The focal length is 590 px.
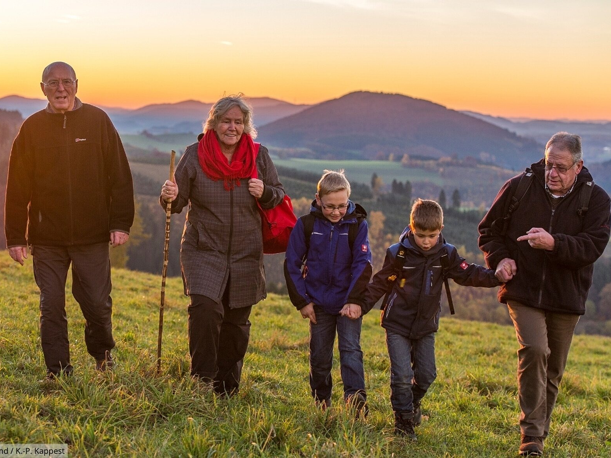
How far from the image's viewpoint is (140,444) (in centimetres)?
388

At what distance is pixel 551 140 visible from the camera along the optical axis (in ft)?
17.4

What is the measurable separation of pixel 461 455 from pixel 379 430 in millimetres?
705

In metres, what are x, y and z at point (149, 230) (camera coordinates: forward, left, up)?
(76.43, 20.43, -0.16)

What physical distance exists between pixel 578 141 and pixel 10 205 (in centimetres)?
507

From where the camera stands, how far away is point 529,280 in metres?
5.33

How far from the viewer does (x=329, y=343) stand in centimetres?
552

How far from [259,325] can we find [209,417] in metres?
7.24

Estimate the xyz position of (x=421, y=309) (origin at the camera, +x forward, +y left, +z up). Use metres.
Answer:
(5.29, -1.03, -0.71)

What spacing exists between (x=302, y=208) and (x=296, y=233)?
240ft

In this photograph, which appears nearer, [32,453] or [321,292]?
[32,453]

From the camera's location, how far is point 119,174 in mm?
5546

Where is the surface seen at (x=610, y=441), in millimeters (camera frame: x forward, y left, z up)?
(6327, -3184, -2222)

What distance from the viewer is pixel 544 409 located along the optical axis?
214 inches

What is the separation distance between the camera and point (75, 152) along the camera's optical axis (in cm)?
530

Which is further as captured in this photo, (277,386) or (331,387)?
(277,386)

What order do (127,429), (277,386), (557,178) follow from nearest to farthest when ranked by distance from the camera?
(127,429) < (557,178) < (277,386)

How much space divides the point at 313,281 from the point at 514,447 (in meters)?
2.46

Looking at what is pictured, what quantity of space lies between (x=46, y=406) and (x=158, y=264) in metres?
71.3

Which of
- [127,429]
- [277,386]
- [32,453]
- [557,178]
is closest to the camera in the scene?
[32,453]

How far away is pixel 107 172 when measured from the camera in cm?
560

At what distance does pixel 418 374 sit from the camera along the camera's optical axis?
551 cm

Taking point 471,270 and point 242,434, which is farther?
point 471,270
